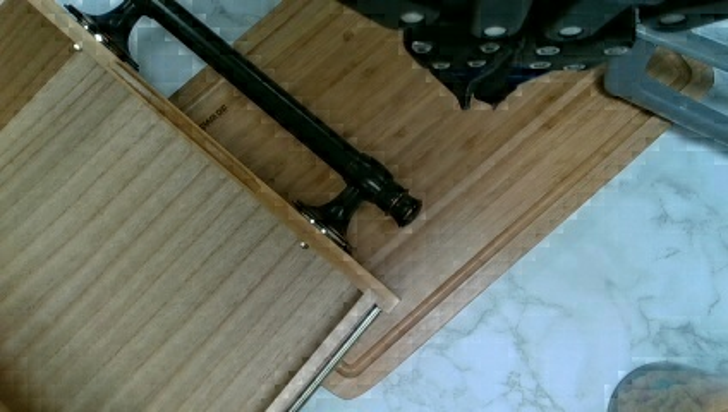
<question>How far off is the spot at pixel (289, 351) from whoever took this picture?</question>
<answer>40.7cm</answer>
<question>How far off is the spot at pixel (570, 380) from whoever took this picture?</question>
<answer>41.2cm</answer>
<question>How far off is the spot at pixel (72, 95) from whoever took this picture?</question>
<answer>45.4cm</answer>
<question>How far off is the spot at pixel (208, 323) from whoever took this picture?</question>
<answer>41.2cm</answer>
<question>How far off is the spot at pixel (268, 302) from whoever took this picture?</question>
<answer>41.3cm</answer>
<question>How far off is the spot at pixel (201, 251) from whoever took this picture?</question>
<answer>42.1cm</answer>
